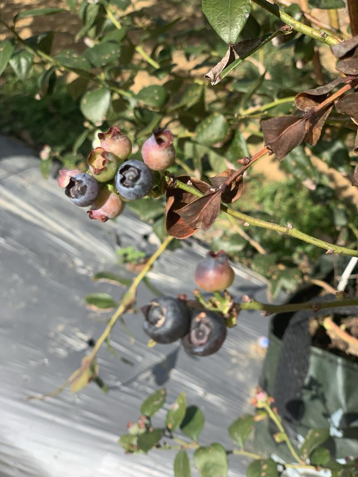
In this image, the depth of the dried brown leaf at pixel (232, 57) is roughly 24.2 cm.
Of the spot at pixel (178, 318) and the curled brown leaf at pixel (283, 134), the one sitting further away is the spot at pixel (178, 318).
Measured point to point, the curled brown leaf at pixel (283, 134) and the dried brown leaf at pixel (232, 57) are 3.2 cm apart.
The berry cluster at pixel (117, 173) is at a depth of 25.5 cm.
